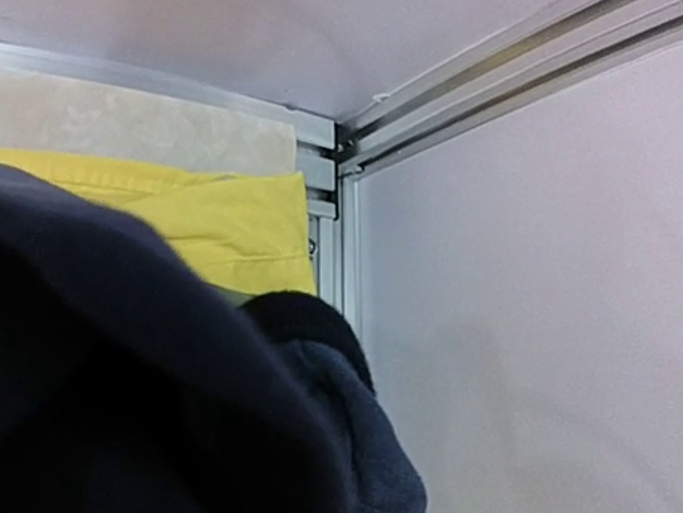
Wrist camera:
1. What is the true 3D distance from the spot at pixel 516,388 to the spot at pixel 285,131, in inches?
7.5
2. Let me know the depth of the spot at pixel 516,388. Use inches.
9.6
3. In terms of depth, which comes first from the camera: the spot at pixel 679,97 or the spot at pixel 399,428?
spot at pixel 679,97
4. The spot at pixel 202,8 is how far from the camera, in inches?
8.6
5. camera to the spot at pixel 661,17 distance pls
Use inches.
7.3
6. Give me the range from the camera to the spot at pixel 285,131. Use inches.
11.5
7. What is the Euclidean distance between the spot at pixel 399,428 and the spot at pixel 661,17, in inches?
10.6
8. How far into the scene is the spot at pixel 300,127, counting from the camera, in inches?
12.7
